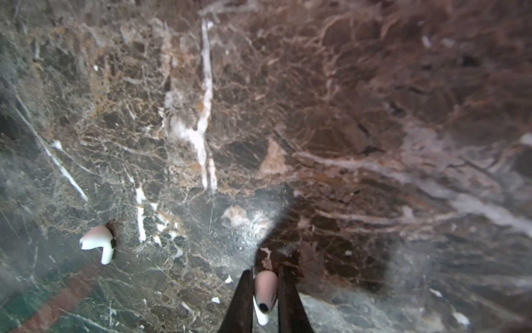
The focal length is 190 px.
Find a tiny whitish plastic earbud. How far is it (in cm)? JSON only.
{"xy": [98, 237], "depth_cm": 13.0}
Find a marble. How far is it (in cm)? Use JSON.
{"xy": [313, 135], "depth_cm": 7.5}
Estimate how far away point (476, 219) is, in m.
0.064
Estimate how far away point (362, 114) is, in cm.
6.7
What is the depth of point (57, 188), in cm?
14.9
